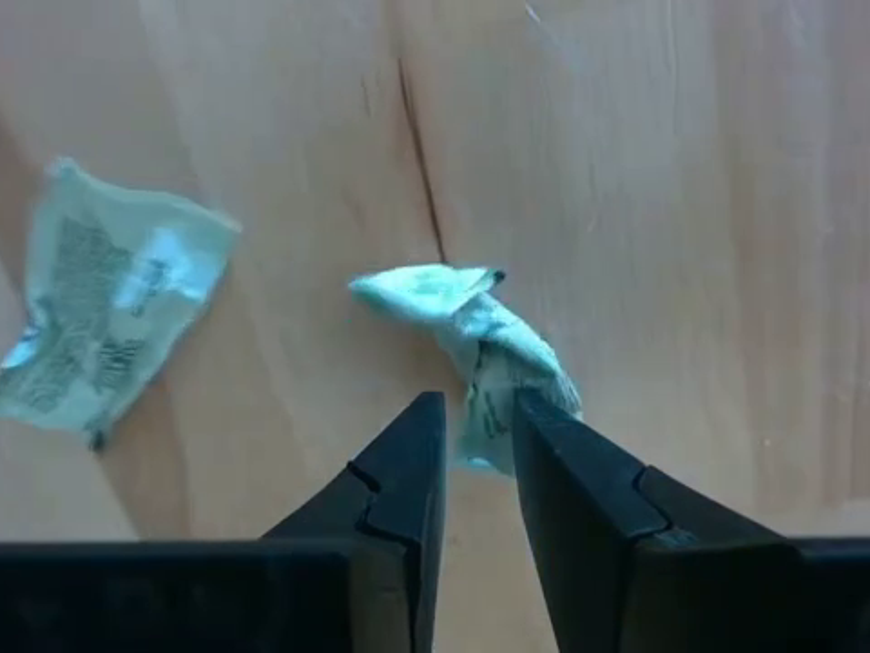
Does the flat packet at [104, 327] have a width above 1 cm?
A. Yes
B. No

A. Yes

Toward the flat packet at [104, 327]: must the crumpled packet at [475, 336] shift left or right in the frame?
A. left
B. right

A. left

